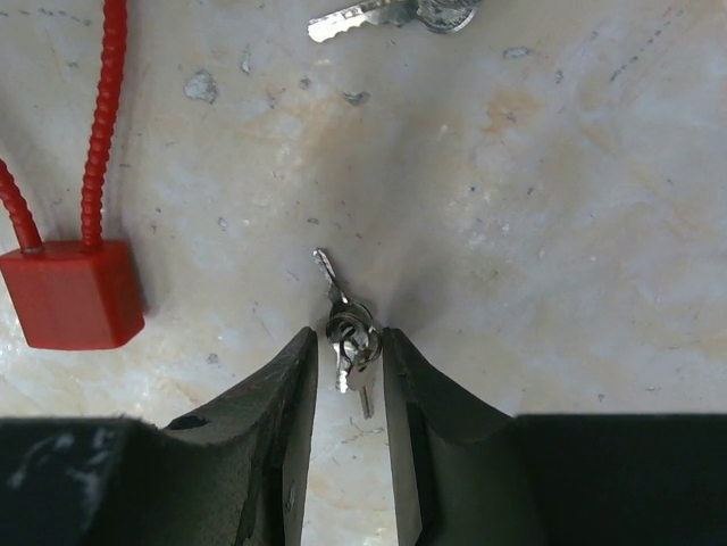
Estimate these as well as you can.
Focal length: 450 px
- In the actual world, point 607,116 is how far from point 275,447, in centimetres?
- About 11.7 centimetres.
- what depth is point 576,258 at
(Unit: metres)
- About 0.136 metres.
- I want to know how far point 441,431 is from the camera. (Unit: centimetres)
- About 6.4 centimetres.
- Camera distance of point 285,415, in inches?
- About 3.4 inches.
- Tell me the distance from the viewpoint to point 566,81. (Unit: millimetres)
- About 116 millimetres.
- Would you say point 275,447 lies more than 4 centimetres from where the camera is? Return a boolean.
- True
